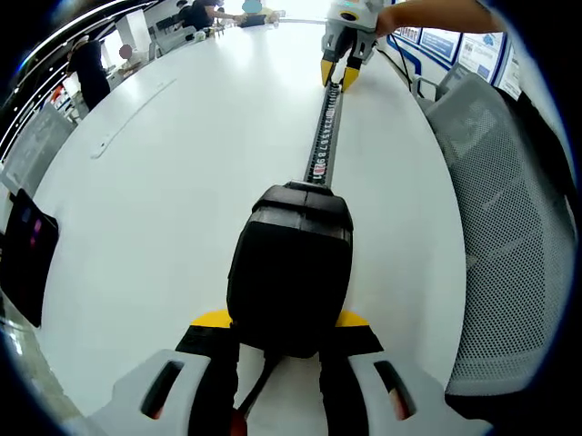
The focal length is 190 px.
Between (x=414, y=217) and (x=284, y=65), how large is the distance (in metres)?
0.404

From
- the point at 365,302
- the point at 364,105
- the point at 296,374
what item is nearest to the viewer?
the point at 296,374

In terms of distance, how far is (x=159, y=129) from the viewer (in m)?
0.232

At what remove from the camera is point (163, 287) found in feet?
0.439

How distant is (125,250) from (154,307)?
72mm

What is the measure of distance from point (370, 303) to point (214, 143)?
0.231 metres

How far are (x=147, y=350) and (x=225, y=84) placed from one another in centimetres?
42.0

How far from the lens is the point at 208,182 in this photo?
0.591ft

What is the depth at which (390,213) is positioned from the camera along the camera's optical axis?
163mm

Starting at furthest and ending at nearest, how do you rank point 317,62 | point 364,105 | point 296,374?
point 317,62 > point 364,105 > point 296,374

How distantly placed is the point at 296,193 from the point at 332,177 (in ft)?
0.397

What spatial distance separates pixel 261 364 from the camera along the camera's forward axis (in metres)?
0.109

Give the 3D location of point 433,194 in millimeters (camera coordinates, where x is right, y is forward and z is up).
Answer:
(170, 173, 30)

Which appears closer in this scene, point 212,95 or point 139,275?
point 139,275

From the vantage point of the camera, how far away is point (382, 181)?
0.589 ft

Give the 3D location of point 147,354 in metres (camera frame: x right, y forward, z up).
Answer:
(-0.122, 0.104, -0.118)

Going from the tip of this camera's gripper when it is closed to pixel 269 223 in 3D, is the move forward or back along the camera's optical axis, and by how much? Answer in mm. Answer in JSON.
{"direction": "back", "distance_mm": 57}

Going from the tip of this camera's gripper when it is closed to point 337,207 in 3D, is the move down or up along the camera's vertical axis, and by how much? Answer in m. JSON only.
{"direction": "up", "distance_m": 0.063}

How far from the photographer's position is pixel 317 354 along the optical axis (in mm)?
112

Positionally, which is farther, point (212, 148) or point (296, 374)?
point (212, 148)

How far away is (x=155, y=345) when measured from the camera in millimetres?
110

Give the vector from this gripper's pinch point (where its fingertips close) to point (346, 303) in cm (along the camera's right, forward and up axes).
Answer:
(4.2, 1.4, -0.4)

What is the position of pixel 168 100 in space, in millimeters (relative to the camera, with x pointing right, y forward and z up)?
(-241, 281, 248)

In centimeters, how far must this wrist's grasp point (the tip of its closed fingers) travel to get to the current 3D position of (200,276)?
7.8

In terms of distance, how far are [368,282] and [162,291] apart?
17.2cm

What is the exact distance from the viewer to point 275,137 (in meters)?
0.207

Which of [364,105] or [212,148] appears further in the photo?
[364,105]
